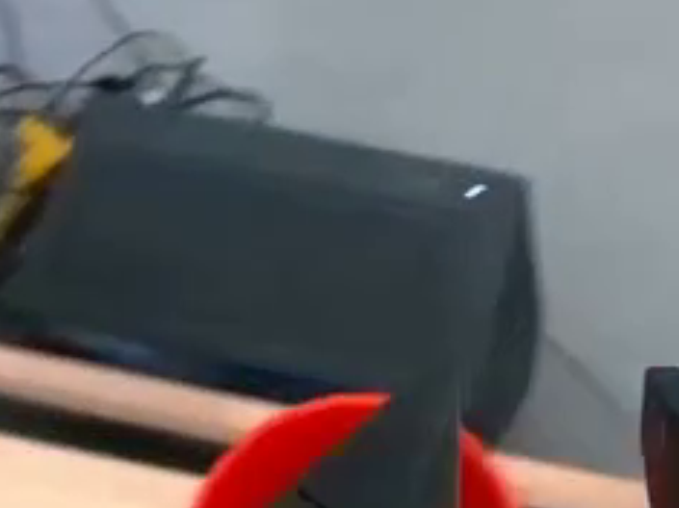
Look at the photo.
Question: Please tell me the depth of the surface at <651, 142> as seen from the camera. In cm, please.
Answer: 137.0 cm

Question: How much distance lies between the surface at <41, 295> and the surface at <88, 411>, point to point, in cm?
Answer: 47.8 cm

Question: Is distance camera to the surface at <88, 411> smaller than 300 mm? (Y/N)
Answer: N

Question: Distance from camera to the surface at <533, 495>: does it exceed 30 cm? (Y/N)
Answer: Y

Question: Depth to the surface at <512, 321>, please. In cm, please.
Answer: 92.0 cm

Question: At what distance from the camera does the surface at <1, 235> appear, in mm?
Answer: 1431 mm

